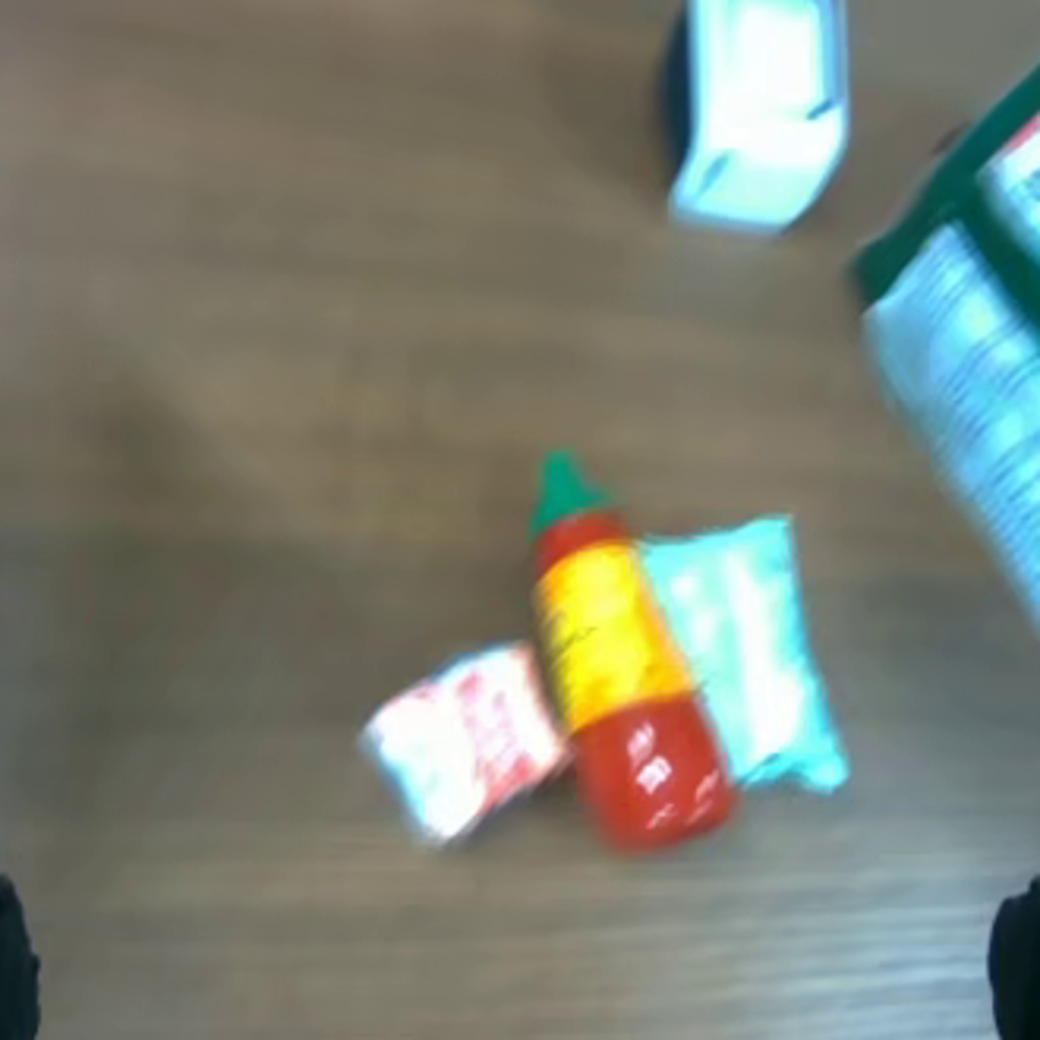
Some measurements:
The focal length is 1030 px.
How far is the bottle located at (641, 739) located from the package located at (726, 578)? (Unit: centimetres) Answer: I get 10.2 cm.
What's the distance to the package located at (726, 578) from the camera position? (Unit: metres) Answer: The camera is 0.461 m from the package located at (726, 578).
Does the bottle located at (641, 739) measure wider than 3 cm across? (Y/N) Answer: Y.
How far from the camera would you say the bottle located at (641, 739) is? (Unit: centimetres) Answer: I'd estimate 39.3 cm.
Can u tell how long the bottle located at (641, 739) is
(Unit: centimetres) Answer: I'd guess 15.9 cm.
